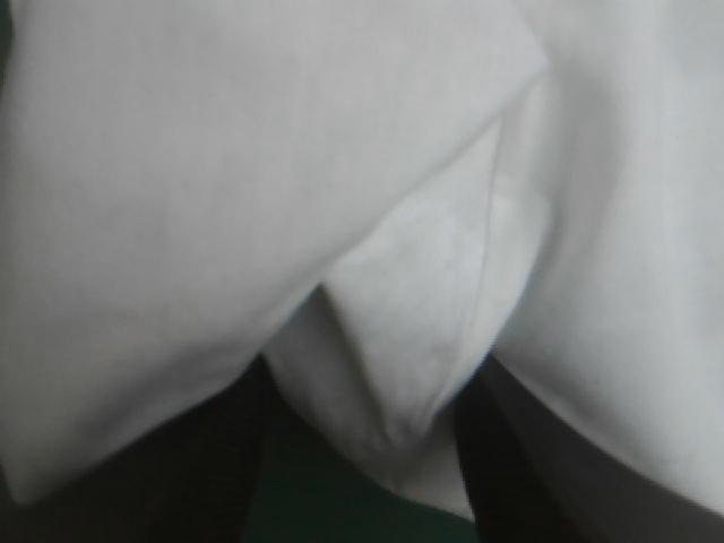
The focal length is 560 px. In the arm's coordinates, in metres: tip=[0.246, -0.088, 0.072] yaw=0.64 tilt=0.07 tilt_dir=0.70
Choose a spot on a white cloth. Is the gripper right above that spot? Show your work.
White cloth: pixel (483, 174)
Spot straight below the gripper: (364, 390)
Error right in the picture ~ 0.022 m
Error up in the picture ~ 0.048 m
Picture right, in the arm's axes = (cos(yaw), sin(yaw)) = (cos(0.64), sin(0.64)) = (0.802, 0.597)
Picture up, in the arm's axes = (-sin(yaw), cos(yaw)) = (-0.597, 0.802)
Move = error right * picture right + error up * picture up = 0.022 * (0.802, 0.597) + 0.048 * (-0.597, 0.802) = (-0.011, 0.052) m
Goal = tip + move = (0.246, -0.088) + (-0.011, 0.052) = (0.235, -0.036) m
Length of the move = sqrt((-0.011)**2 + 0.052**2) = 0.053 m
Lined up (within 0.02 m)? 0.053 >= 0.02, so no
